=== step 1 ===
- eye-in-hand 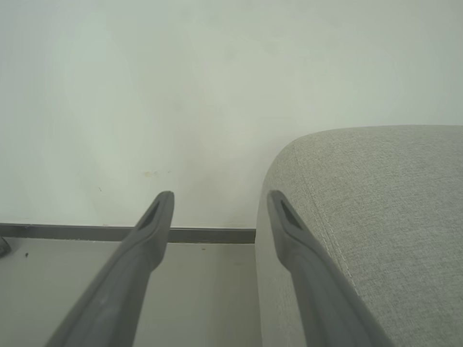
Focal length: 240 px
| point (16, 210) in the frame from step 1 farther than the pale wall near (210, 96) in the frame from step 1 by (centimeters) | 17 |
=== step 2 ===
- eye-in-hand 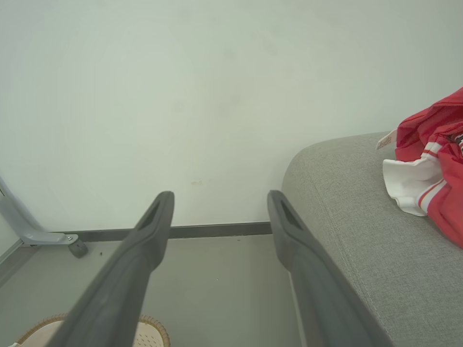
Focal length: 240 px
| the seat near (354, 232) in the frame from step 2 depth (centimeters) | 27 |
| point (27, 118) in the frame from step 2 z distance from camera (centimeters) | 61 |
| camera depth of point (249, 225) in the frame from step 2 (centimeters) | 73 |
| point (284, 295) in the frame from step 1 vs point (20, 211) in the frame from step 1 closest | point (284, 295) in the frame from step 1 |
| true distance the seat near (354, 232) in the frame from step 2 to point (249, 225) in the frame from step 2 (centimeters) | 48 |
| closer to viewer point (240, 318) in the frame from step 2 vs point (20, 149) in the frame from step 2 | point (240, 318) in the frame from step 2 |
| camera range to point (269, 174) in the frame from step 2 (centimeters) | 63 |
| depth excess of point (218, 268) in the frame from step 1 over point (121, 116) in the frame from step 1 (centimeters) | 10 |
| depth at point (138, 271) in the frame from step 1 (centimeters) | 7 |
